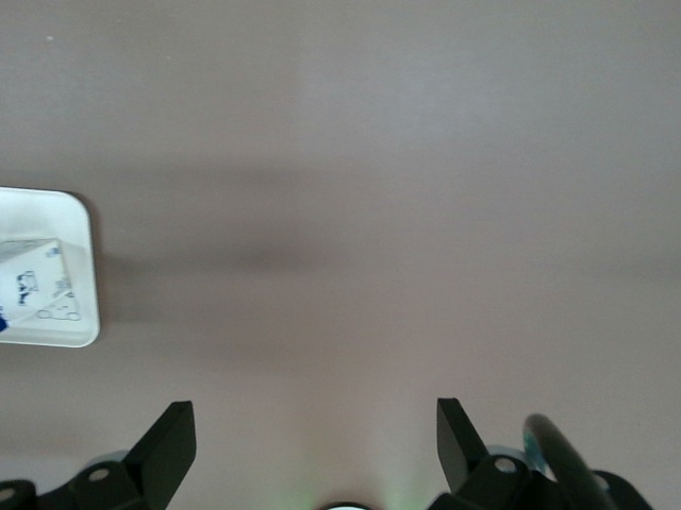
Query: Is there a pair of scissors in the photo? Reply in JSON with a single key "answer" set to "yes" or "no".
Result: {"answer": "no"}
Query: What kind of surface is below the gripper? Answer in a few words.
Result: A plain, smooth greyish surface.
Query: What distance separates the carton at (x=32, y=283) from the camera?
Result: 18.9in
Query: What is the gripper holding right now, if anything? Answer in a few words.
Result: Nothing, it is empty.
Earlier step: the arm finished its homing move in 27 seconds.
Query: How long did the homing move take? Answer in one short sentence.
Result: The homing move took 27 seconds.
Query: Relative to the camera, is the surface at (x=36, y=201) farther off than the surface at (x=272, y=493)? Yes or no?
Result: no
Query: Which is nearer to the camera, would you say: the surface at (x=584, y=268) or the surface at (x=304, y=60)?
Result: the surface at (x=304, y=60)
